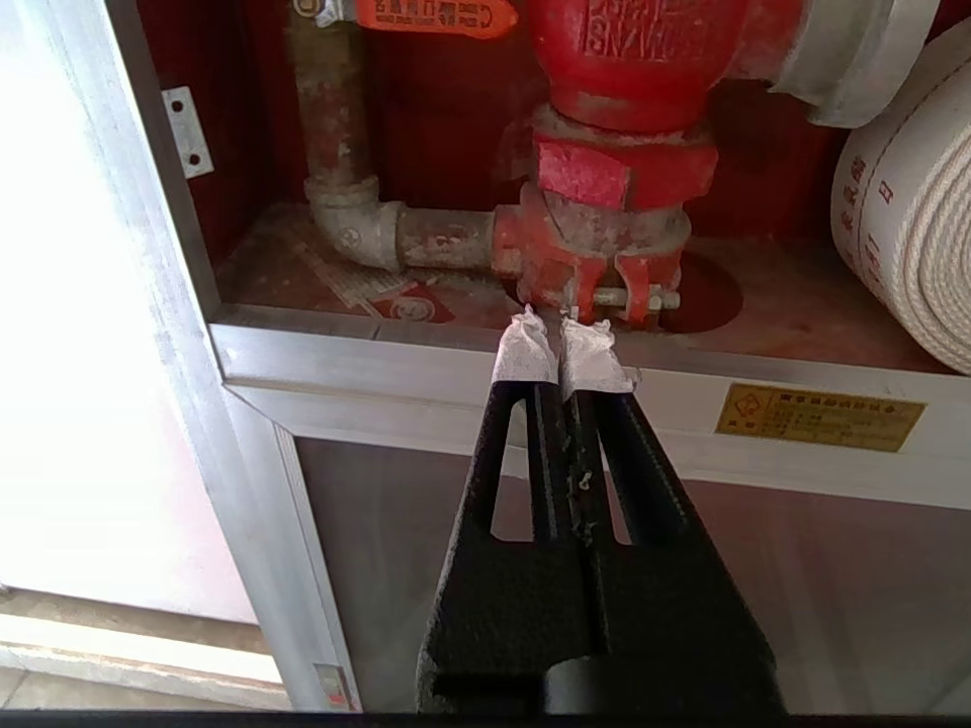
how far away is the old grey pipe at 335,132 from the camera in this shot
34.5 cm
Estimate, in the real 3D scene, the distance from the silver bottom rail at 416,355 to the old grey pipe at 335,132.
12.5 cm
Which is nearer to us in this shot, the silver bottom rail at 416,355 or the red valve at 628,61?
The red valve
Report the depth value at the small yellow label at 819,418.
32.5 cm
